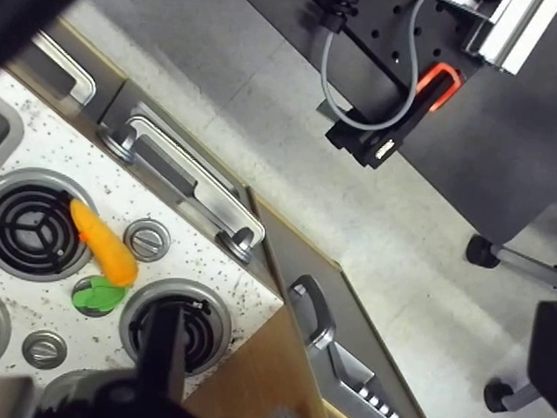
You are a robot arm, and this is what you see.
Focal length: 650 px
<question>What distance is pixel 250,221 from the camera at? Give it in meters.</question>
<answer>0.860</answer>
<question>What's the z-distance of pixel 7,78 from the camera? Give it in meters.</question>
<answer>0.658</answer>
<question>Does the camera see pixel 154,167 from a shorter distance than pixel 295,218? Reply YES or NO.</question>
<answer>YES</answer>
<question>how much behind pixel 443,5 is pixel 249,165
Give it in meters.</question>
<answer>0.749</answer>
<question>What is the distance between the camera and pixel 446,297? Give it in meters.</question>
<answer>1.408</answer>
